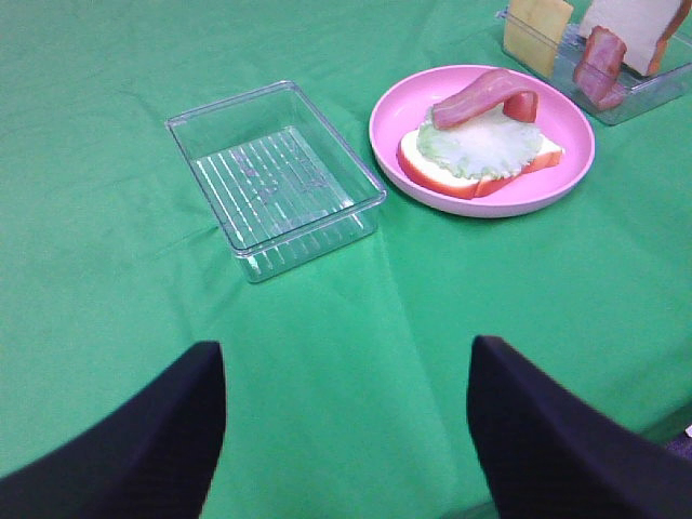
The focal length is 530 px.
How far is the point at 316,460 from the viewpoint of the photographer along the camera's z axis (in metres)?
0.346

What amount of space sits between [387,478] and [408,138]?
1.010ft

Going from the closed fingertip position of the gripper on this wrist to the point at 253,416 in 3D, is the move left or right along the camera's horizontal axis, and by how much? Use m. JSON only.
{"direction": "left", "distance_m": 0.062}

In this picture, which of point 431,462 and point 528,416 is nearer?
point 528,416

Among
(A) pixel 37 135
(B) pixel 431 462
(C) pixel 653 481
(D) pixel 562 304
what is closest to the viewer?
(C) pixel 653 481

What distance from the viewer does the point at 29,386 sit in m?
0.383

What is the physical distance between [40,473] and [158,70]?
646 mm

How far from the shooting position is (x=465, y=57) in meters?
0.649

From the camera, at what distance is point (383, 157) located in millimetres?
517

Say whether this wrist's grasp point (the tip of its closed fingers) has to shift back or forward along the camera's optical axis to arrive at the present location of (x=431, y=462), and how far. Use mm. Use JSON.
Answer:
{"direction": "forward", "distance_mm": 223}

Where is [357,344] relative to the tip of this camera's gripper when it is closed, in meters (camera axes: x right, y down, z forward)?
(0.010, 0.049, 0.278)

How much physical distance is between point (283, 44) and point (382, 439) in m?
0.506

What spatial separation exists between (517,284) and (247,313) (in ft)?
0.712

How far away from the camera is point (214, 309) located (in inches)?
16.59

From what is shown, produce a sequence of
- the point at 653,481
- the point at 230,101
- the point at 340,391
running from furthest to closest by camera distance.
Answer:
1. the point at 230,101
2. the point at 340,391
3. the point at 653,481

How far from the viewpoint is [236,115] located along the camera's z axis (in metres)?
0.534

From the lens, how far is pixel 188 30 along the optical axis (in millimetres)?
705

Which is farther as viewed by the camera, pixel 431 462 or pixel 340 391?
pixel 340 391

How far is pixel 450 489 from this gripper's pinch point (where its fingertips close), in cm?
25.5

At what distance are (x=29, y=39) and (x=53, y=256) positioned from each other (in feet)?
1.301

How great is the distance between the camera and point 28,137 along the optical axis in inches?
22.35

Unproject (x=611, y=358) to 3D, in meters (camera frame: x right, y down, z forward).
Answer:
(0.193, 0.088, 0.388)

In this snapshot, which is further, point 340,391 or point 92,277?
point 92,277

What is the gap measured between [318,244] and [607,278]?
0.771 ft

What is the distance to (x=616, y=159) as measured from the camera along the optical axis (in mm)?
525

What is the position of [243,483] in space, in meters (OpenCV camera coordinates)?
(-0.063, 0.156, 0.337)

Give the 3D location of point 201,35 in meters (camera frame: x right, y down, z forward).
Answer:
(-0.185, -0.261, 0.698)
